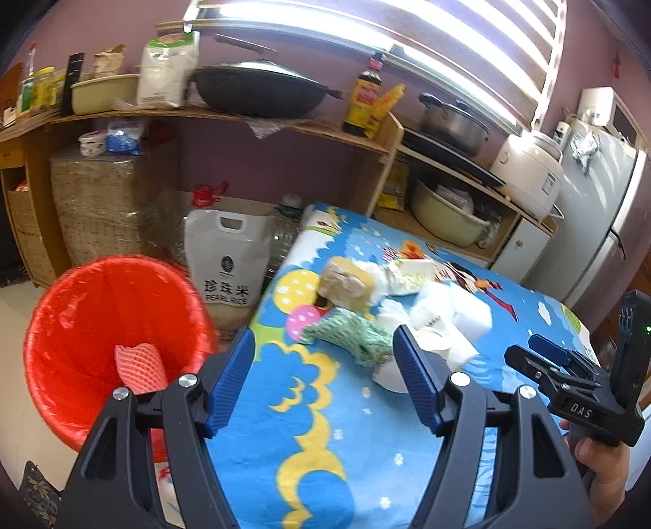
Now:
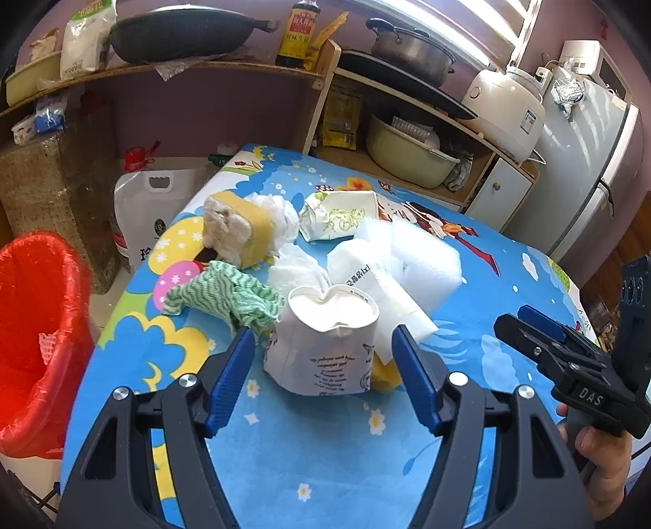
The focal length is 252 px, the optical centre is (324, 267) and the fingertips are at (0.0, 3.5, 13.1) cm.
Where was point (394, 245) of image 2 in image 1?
[452, 302]
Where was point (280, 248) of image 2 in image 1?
[382, 302]
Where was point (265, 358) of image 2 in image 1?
[375, 372]
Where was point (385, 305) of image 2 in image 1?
[449, 340]
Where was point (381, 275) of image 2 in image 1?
[446, 321]
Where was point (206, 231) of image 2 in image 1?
[322, 284]
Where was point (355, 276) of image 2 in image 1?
[431, 322]
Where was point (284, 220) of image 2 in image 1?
[379, 282]
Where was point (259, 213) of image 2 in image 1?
[367, 277]
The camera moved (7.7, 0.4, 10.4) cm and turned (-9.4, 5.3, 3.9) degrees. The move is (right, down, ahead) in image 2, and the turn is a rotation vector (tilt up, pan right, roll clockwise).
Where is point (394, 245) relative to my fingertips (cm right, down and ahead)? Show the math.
In image 1: (452, 302)
Lens distortion: too large to triangulate
Depth by eye ≈ 18.1 cm
Right of the camera ≈ 5.2 cm
Down from the camera ≈ -1.6 cm
From the fingertips = (right, down, depth) - fingertips = (5.2, -1.6, 18.1) - (0.0, 3.5, 13.1) = (5.2, -5.1, 5.0) cm
Between the fingers? no
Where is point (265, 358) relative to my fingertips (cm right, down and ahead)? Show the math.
In image 1: (375, 372)
Lens distortion: too large to triangulate
Depth by eye ≈ 16.0 cm
Right of the camera ≈ -4.0 cm
Down from the camera ≈ 6.2 cm
From the fingertips = (right, down, depth) - fingertips = (-4.0, 6.2, 16.0) - (0.0, 3.5, 13.1) = (-4.0, 2.7, 2.9) cm
Between the fingers? no
